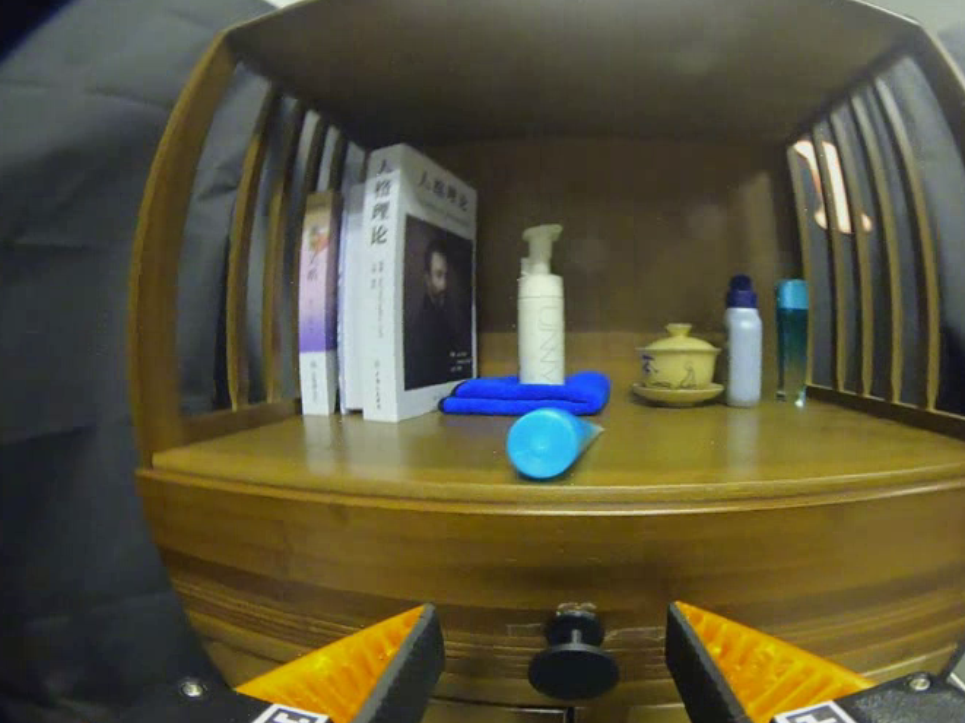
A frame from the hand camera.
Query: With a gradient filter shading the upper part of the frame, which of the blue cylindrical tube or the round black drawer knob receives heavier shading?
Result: The blue cylindrical tube
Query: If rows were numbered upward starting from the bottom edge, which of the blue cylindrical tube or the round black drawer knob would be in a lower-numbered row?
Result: The round black drawer knob
